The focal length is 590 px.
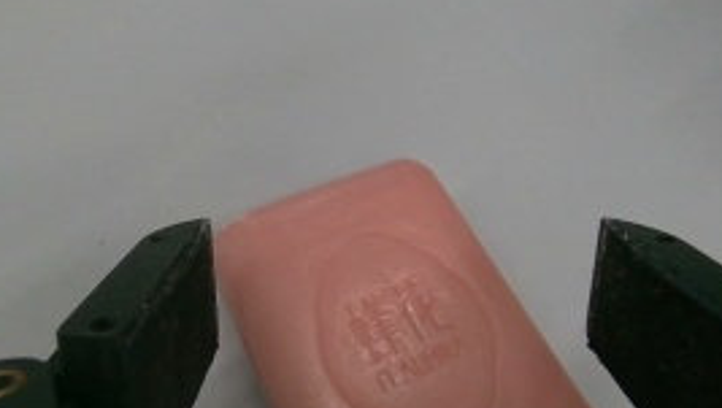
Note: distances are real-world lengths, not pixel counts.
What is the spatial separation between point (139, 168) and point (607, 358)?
0.397 ft

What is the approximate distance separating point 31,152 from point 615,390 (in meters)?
0.16

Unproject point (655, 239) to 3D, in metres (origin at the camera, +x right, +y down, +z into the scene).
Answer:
(0.046, 0.006, 0.093)

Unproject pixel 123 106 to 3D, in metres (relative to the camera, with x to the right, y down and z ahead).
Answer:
(-0.068, -0.028, 0.166)

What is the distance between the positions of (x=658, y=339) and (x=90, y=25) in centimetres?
17.7

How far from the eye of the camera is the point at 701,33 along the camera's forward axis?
20.9cm

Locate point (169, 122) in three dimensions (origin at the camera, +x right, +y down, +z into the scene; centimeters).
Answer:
(-5.4, -2.3, 16.5)

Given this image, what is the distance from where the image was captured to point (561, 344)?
14.2cm

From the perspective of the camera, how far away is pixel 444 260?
119 millimetres

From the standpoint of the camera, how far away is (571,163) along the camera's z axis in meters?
0.17

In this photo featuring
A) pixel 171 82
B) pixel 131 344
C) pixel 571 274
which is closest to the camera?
pixel 131 344

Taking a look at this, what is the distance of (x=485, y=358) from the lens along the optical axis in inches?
4.27

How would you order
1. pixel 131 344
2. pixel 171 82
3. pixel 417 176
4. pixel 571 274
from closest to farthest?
pixel 131 344 < pixel 417 176 < pixel 571 274 < pixel 171 82

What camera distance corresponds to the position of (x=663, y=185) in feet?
0.56

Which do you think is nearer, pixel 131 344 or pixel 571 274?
pixel 131 344

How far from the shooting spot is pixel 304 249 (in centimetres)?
11.7

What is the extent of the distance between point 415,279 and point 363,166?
5.5 centimetres

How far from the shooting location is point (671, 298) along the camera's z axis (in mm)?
81

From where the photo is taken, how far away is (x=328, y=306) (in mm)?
111

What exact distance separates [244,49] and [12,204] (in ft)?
0.26

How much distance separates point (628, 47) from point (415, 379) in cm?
15.1

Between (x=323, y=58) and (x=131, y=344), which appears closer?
(x=131, y=344)

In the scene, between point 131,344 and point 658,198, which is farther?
point 658,198
